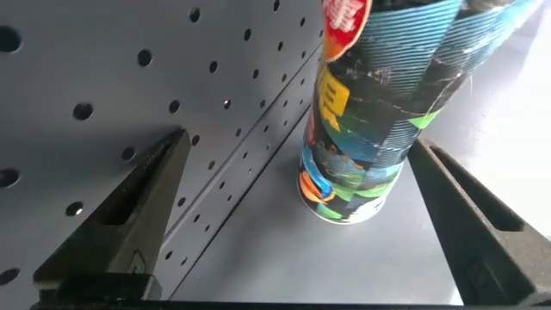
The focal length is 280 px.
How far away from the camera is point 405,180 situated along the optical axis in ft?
0.721

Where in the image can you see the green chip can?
(362, 129)

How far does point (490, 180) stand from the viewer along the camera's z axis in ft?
0.705
